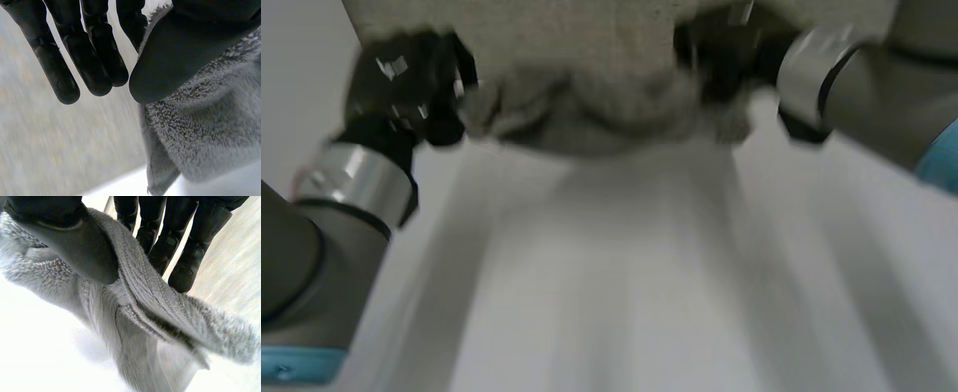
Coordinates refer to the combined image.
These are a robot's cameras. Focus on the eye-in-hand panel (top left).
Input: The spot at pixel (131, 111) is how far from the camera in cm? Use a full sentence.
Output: The range from the camera to the spot at pixel (131, 111) is 69.6 cm.
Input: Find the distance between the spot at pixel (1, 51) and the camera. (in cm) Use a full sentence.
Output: The depth of the spot at pixel (1, 51) is 59.4 cm.
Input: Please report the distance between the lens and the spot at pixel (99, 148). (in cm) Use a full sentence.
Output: By my estimate, the spot at pixel (99, 148) is 65.9 cm from the camera.
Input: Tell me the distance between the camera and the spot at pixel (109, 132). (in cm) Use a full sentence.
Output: From the lens, the spot at pixel (109, 132) is about 67.1 cm away.
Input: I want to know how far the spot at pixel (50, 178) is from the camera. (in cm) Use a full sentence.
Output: The spot at pixel (50, 178) is at a depth of 61.3 cm.
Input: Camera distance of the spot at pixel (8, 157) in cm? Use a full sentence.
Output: The z-distance from the camera to the spot at pixel (8, 157) is 58.7 cm.
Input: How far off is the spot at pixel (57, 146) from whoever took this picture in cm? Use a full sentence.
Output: The camera sees the spot at pixel (57, 146) at a depth of 62.6 cm.
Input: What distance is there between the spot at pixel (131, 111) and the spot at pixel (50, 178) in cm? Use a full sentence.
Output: The spot at pixel (50, 178) lies at a distance from the spot at pixel (131, 111) of about 35.1 cm.
